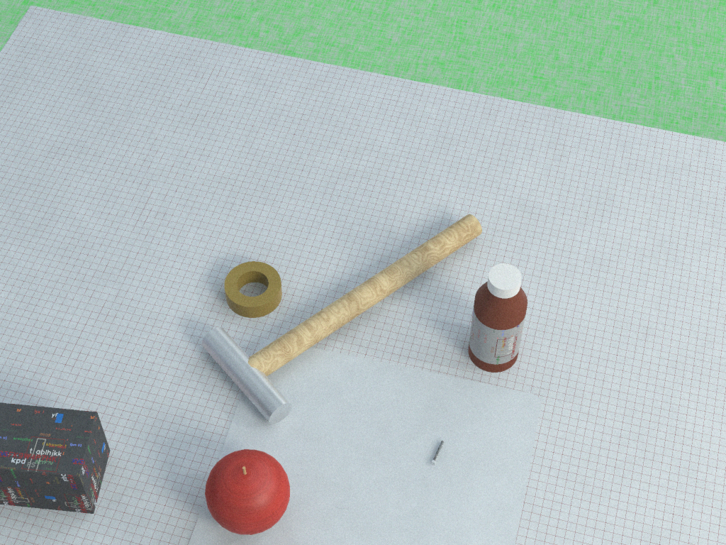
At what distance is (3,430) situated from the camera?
42.17 inches

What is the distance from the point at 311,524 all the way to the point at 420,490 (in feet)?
0.339

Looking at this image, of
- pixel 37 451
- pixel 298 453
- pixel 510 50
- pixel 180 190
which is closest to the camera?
pixel 37 451

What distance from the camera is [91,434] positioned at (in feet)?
3.517

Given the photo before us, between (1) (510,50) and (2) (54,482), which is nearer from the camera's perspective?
(2) (54,482)

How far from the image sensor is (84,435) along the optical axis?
1.068 metres

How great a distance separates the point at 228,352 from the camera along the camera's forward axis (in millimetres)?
1174

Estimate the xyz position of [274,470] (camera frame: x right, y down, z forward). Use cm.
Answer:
(-7.7, 17.1, 106.0)

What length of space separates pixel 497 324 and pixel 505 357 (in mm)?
57

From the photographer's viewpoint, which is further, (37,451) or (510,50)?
(510,50)

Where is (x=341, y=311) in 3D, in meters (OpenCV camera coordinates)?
(-0.021, 0.038, 1.206)

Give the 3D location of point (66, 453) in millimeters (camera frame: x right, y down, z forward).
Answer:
(-256, 156, 1057)

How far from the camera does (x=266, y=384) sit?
115.3cm

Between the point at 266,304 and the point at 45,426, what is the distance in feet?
0.838

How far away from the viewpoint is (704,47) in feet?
8.573

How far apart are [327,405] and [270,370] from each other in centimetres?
6.4

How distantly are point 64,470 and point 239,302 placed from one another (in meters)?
0.257

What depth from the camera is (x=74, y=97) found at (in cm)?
141.6

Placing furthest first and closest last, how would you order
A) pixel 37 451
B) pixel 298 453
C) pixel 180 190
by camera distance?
pixel 180 190
pixel 298 453
pixel 37 451

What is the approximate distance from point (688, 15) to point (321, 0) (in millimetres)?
802

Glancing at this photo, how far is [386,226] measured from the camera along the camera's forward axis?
1.303 m

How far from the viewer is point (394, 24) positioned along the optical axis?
265.3 centimetres
